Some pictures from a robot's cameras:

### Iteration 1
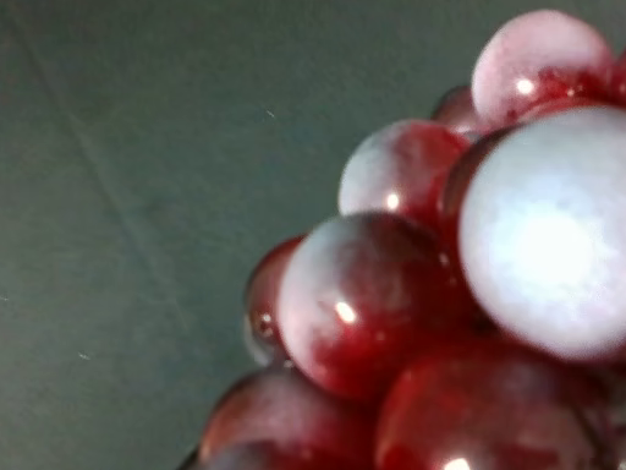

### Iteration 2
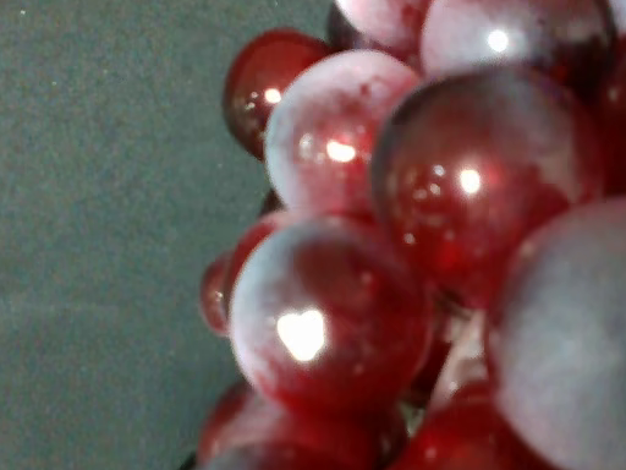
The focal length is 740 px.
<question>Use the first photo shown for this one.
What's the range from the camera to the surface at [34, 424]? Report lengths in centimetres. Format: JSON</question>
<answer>{"result_cm": 36.6}</answer>
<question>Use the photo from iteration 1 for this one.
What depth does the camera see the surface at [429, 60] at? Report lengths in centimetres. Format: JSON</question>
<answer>{"result_cm": 30.2}</answer>
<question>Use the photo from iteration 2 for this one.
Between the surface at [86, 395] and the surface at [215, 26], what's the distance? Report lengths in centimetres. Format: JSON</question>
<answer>{"result_cm": 9.0}</answer>
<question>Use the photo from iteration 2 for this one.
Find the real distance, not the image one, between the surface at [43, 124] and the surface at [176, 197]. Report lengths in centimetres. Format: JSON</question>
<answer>{"result_cm": 3.2}</answer>
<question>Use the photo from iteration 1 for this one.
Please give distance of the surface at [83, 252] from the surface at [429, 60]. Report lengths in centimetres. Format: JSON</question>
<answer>{"result_cm": 18.1}</answer>
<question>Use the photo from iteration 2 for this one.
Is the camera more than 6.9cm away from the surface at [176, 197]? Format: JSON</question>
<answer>{"result": true}</answer>
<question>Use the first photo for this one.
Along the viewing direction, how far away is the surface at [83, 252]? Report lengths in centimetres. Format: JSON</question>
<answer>{"result_cm": 35.2}</answer>
